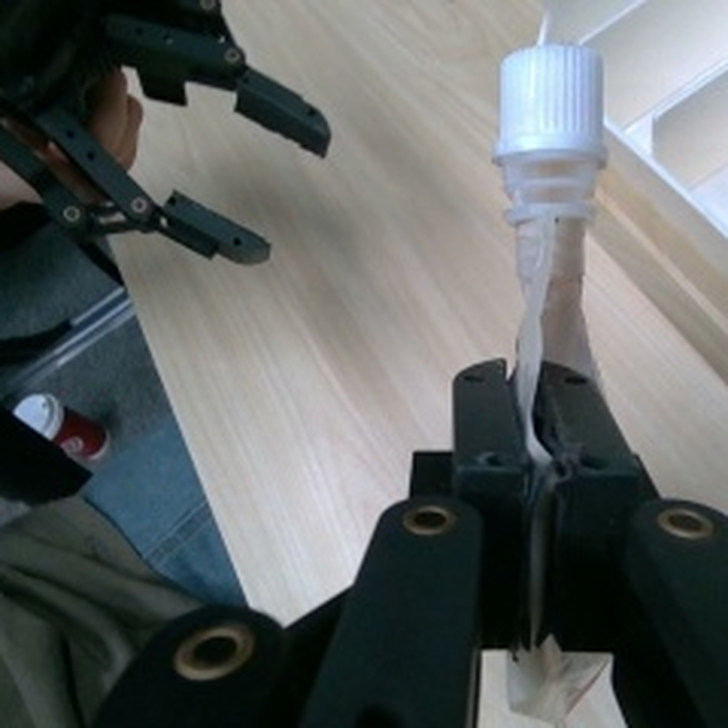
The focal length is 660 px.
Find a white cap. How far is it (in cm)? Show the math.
Location: (553, 74)
Edges: (550, 47), (550, 150)
Apparent size = 150 - 47 = 103 px
Real size ≈ 1.6 cm
Depth = focal length * real size / apparent size = 660 * 1.6 / 103 = 10.3 cm
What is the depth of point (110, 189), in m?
0.235
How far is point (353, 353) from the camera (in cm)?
32.5
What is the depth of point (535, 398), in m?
0.099
